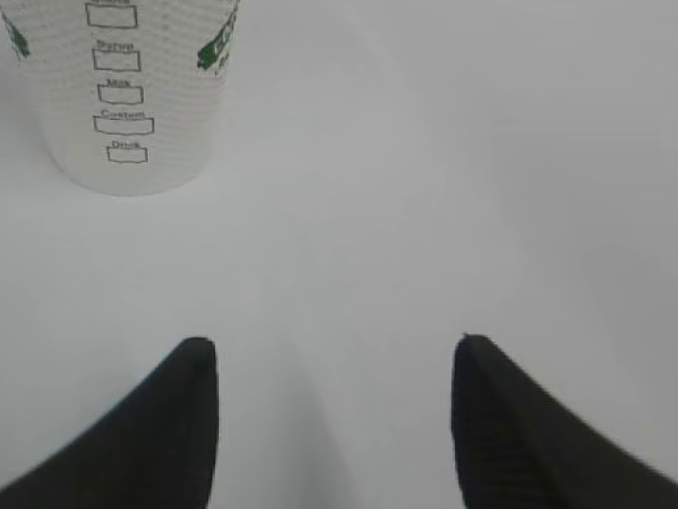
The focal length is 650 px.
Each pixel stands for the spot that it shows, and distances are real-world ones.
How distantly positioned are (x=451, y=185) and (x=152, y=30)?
128 millimetres

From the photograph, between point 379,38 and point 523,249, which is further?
point 379,38

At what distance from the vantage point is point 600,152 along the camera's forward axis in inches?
10.99

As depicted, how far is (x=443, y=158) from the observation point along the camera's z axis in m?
0.261

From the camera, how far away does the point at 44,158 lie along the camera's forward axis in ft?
0.749

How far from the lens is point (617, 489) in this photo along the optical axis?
75 mm

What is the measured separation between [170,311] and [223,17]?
3.50 inches

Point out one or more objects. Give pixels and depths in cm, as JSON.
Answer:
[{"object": "paper cup", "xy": [118, 53], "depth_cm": 17.3}]

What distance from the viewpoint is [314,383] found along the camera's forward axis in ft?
0.617

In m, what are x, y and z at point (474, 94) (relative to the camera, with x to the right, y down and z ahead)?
(0.062, -0.073, 0.293)

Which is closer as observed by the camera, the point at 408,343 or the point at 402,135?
the point at 408,343

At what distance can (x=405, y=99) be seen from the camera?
28.3cm

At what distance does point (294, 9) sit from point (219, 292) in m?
0.177

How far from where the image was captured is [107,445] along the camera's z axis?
8.2 centimetres

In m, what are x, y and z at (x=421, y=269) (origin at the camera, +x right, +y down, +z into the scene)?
(0.028, 0.005, 0.222)

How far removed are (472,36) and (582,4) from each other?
0.086 metres

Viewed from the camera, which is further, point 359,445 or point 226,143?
point 226,143

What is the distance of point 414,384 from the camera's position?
7.58 inches
